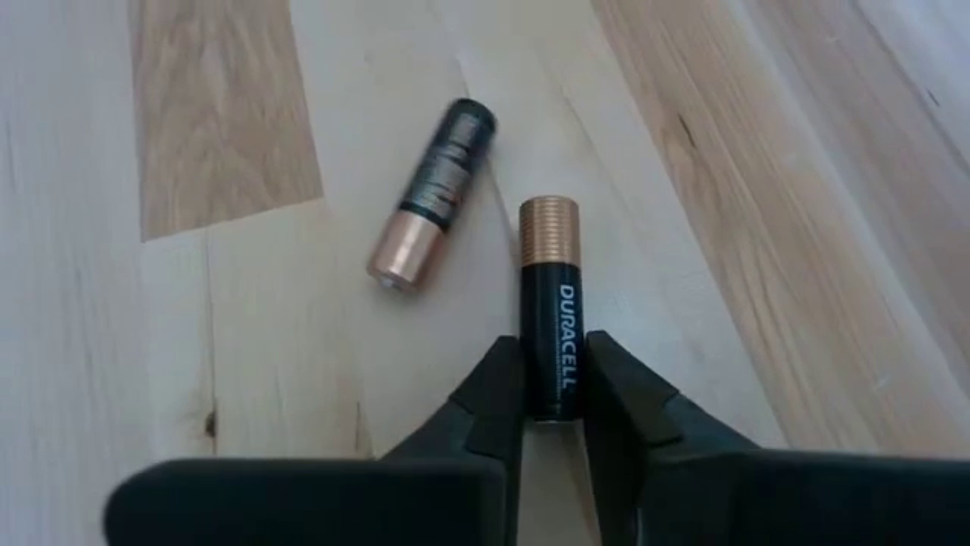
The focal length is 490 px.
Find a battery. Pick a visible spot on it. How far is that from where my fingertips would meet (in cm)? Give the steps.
Where the fingertips would meet: at (541, 360), depth ~ 10.9 cm
Battery: at (550, 296), depth ~ 9.5 cm
Forward = object depth - fingertip depth = 9.5 - 10.9 = -1.4 cm
Right of the fingertips ~ 0.0 cm
Down from the fingertips ~ -1.5 cm
Straight-line distance = sqrt(forward**2 + right**2 + down**2) = sqrt((-1.4)**2 + 0.0**2 + (-1.5)**2) = 2.1 cm
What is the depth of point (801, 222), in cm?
10.7
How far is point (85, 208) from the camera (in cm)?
10.8
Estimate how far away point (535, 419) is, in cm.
9.0
